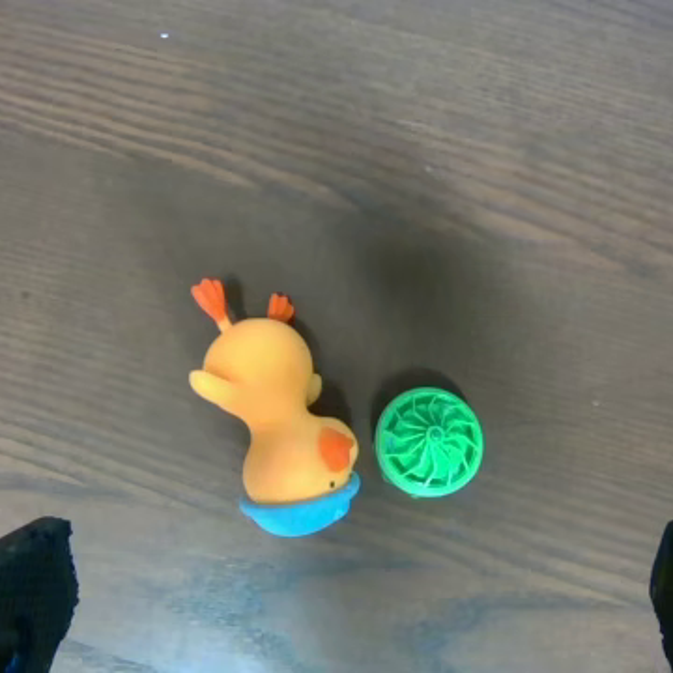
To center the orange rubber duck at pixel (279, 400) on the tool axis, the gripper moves 34 mm to the left and 72 mm down.
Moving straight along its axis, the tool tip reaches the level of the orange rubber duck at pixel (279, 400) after 159 mm.
